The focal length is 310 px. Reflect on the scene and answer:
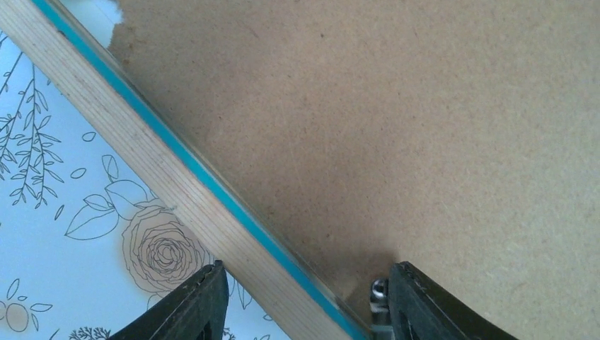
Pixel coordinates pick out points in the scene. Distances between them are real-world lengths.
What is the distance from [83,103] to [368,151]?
0.300 feet

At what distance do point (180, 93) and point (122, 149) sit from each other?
0.086ft

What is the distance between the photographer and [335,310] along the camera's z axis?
9.5cm

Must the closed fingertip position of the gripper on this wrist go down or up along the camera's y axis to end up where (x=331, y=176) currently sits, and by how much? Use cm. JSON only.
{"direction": "up", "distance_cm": 3.2}

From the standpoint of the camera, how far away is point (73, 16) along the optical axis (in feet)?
0.358

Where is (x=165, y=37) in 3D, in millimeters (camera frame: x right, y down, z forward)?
(-46, -45, 103)

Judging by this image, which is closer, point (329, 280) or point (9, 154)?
point (329, 280)

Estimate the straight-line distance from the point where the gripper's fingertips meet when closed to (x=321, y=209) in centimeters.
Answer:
2.2

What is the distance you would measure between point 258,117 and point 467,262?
8.1 cm

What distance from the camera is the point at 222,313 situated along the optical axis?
9.1cm

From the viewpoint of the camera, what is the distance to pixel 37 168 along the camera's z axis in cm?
12.3

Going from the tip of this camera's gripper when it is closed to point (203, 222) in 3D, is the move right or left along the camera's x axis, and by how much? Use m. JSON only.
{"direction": "left", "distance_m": 0.032}

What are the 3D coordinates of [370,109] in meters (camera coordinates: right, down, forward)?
(0.022, -0.019, 0.095)

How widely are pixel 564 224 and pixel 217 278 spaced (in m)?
0.103

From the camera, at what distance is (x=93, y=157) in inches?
4.69

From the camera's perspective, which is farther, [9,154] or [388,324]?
[9,154]

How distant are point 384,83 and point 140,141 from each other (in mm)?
78

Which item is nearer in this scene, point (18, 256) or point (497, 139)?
point (497, 139)

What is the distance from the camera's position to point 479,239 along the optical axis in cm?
9.4

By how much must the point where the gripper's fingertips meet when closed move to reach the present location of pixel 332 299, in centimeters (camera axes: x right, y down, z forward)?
(0.8, 0.8, 0.3)

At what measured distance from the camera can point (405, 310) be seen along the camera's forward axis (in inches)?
3.15

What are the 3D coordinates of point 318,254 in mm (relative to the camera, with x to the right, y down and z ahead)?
(6, 28, 102)

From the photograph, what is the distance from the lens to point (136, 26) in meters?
0.105

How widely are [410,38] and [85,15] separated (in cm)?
11.3

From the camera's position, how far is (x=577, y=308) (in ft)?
0.302
